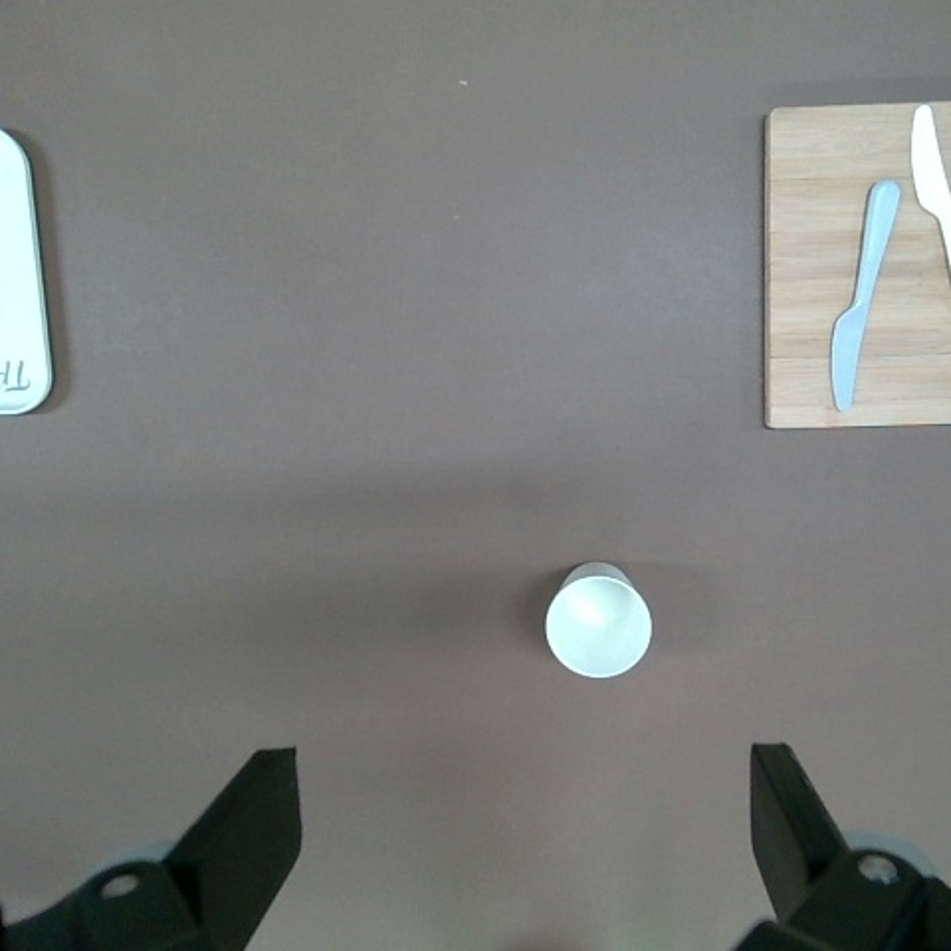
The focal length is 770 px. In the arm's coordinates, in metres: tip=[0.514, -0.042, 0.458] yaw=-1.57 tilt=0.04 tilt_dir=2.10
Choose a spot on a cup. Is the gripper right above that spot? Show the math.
Cup: pixel (599, 615)
Spot straight below the gripper: (576, 474)
Error right in the image ~ 0.018 m
Error up in the image ~ -0.100 m
Image right, in the arm's axes = (cos(yaw), sin(yaw)) = (cos(-1.57), sin(-1.57)) = (0.001, -1.000)
Image up, in the arm's axes = (-sin(yaw), cos(yaw)) = (1.000, 0.001)
Move = error right * image right + error up * image up = 0.018 * (0.001, -1.000) + (-0.100) * (1.000, 0.001) = (-0.100, -0.018) m
Target = tip + move = (0.514, -0.042) + (-0.100, -0.018) = (0.414, -0.060) m
Distance to move = sqrt((-0.100)**2 + (-0.018)**2) = 0.102 m
Lined up (within 0.02 m)? 0.102 >= 0.02, so no
